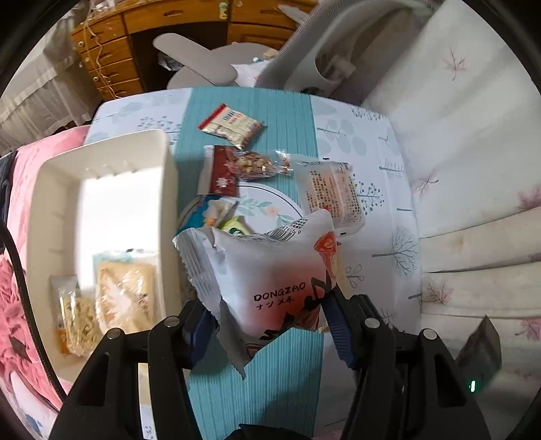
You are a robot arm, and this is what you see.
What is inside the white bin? Some clear packs of pale, tan-coloured food are in the white bin.
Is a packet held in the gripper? Yes, the black gripper is holding a shiny packet.
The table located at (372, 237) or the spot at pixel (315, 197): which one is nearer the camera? spot at pixel (315, 197)
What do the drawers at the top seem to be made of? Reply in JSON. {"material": "wood"}
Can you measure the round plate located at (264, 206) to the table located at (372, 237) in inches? 7.4
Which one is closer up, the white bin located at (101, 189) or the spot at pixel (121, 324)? spot at pixel (121, 324)
